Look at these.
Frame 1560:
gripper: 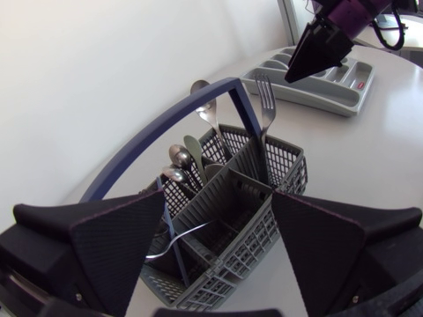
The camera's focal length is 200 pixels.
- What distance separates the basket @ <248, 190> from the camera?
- 24.1 cm.
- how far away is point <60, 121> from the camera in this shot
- 50.0 cm.
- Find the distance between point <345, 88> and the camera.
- 38.1 cm.
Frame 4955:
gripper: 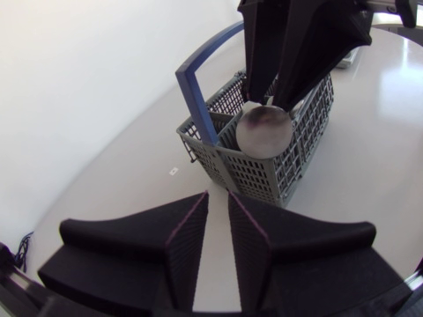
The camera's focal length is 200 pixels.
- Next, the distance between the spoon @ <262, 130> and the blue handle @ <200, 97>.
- 8.3 cm.
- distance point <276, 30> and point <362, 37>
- 6.9 cm.
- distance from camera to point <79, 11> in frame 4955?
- 41.9 cm.
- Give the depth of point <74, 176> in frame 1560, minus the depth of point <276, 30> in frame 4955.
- 45.9 cm.
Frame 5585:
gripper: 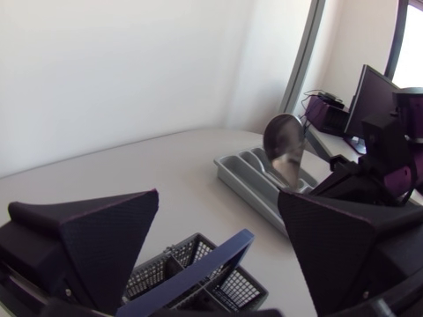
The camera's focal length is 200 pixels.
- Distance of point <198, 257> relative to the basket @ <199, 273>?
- 19.0 cm.
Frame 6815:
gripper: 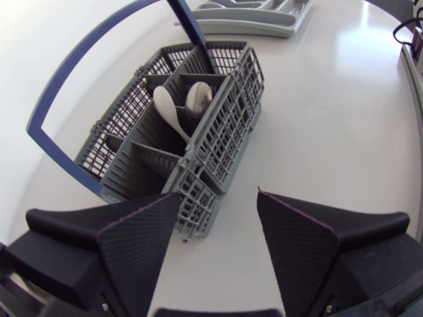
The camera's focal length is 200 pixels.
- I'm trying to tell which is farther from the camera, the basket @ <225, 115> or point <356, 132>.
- Point <356, 132>.
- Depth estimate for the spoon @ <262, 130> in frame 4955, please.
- 12.8 cm.
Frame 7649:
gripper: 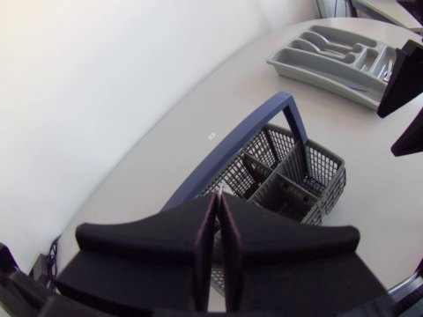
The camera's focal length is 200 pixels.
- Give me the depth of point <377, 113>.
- 15.6 cm.
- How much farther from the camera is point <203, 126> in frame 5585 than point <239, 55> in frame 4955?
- 15.9 cm.
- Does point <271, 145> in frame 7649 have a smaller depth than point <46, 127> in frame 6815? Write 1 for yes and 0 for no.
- 1
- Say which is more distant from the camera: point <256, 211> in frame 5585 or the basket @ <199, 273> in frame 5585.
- Point <256, 211> in frame 5585.
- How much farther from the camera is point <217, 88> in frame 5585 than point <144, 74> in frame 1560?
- 19.8 cm.
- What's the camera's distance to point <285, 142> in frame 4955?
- 13.4 cm.
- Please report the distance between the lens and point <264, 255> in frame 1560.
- 25.0 cm.
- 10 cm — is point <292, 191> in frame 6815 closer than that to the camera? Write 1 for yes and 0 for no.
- 0
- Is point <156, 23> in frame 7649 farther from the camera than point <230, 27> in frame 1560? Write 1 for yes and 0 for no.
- 0
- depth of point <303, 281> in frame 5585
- 35.7 cm.
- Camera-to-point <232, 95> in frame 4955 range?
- 32.7 cm.
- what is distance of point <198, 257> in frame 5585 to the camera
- 32.7 cm.
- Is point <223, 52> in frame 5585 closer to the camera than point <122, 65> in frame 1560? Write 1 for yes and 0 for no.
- 0
